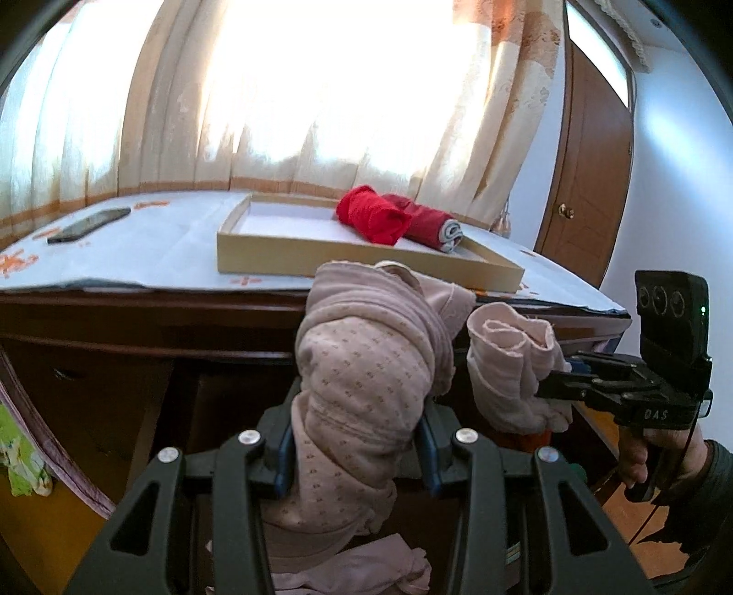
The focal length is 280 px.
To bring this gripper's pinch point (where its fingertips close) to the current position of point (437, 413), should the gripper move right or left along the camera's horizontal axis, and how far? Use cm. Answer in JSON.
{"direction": "right", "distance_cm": 2.7}

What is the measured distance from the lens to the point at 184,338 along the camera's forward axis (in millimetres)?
162

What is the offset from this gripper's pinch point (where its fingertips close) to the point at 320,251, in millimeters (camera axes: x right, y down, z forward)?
(-27, -79, 67)

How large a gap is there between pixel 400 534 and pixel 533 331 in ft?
0.586

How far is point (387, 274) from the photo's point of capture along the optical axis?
0.352ft

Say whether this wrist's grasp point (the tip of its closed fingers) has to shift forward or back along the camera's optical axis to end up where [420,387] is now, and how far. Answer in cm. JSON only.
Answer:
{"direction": "back", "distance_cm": 4.3}

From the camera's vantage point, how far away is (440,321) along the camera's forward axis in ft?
0.359

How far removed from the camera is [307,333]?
0.095 metres

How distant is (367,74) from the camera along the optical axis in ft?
1.661

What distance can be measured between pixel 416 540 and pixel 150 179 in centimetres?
85.3

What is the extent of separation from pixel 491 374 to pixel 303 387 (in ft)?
0.311

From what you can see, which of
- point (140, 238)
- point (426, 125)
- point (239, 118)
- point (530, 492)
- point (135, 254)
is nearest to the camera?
point (530, 492)

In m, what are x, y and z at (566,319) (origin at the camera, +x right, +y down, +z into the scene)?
(0.254, 0.008, 0.273)

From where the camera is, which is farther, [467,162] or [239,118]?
[467,162]

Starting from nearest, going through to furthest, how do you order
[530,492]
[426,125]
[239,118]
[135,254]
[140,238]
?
[530,492] → [135,254] → [140,238] → [239,118] → [426,125]

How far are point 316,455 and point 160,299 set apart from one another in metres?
0.144

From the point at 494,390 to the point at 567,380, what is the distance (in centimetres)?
5.4

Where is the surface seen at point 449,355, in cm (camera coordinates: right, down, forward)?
(3.8, 1.8, 11.3)

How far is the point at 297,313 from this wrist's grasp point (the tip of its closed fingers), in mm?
67

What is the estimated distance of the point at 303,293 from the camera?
177mm

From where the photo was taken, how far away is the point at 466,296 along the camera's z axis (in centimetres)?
12.2

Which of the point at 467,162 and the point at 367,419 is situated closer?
the point at 367,419

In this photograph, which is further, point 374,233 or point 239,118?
point 239,118

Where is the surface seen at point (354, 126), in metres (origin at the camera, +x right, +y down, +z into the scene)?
(-0.009, -0.466, 0.587)

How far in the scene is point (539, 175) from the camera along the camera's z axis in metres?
0.827

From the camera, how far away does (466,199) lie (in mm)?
771

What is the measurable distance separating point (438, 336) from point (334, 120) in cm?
66.9
